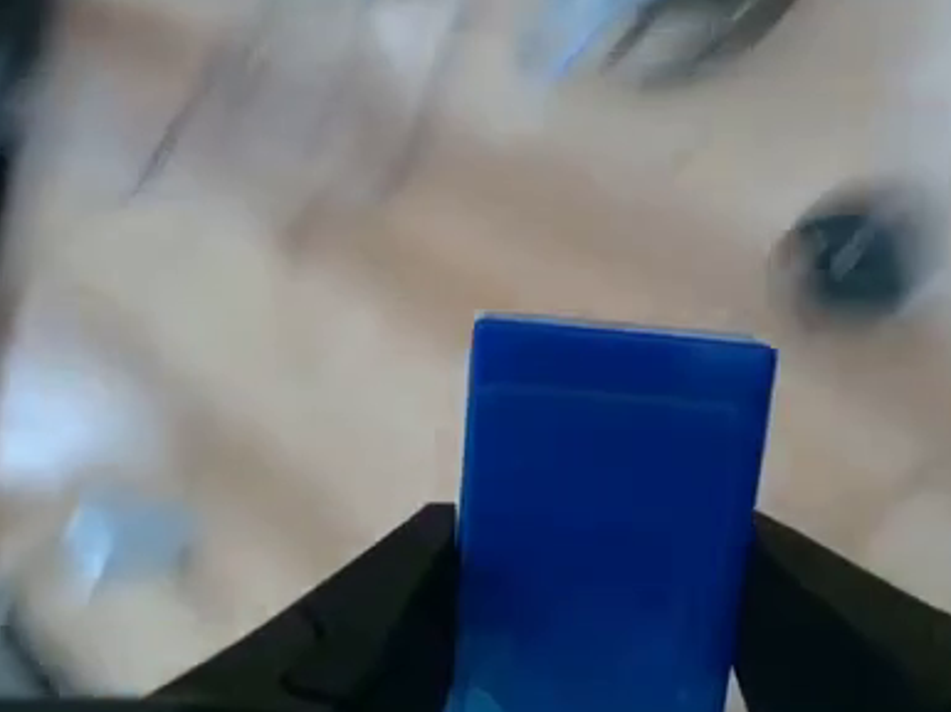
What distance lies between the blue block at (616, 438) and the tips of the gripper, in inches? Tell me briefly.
Right now, the blue block at (616, 438) is 0.9 in from the gripper tips.
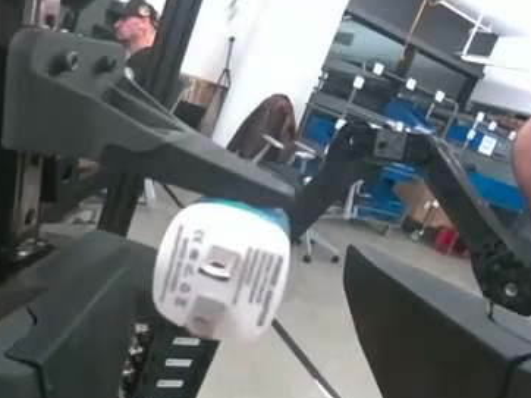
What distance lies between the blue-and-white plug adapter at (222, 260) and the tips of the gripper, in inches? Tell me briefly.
Right now, the blue-and-white plug adapter at (222, 260) is 0.4 in from the gripper tips.
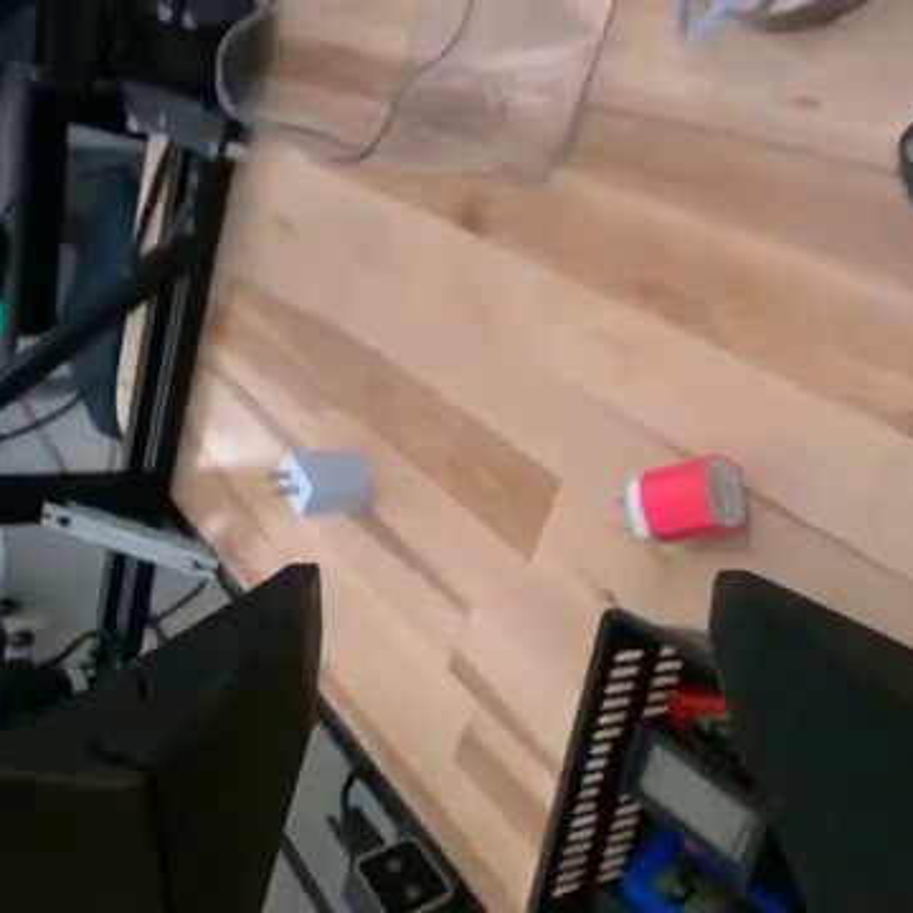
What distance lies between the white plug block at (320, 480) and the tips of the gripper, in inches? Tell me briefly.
Right now, the white plug block at (320, 480) is 15.1 in from the gripper tips.
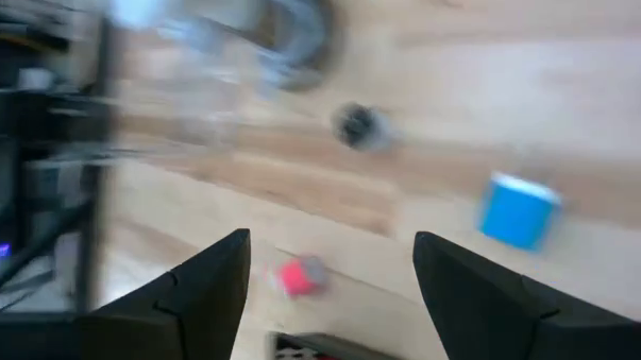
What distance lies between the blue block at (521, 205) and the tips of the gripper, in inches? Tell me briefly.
Right now, the blue block at (521, 205) is 5.9 in from the gripper tips.
